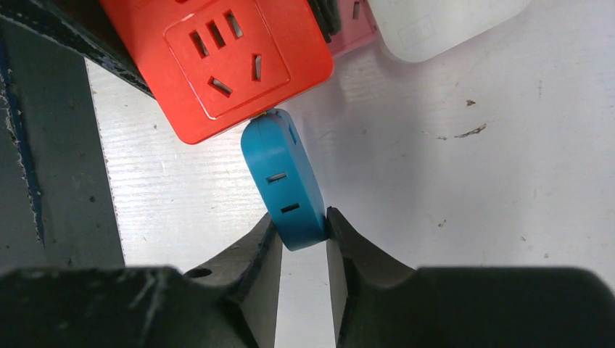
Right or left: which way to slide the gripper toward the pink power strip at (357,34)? right
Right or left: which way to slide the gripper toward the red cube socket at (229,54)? left
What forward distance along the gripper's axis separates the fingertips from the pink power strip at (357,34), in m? about 0.082 m
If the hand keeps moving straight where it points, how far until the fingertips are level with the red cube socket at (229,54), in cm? about 1.1 cm
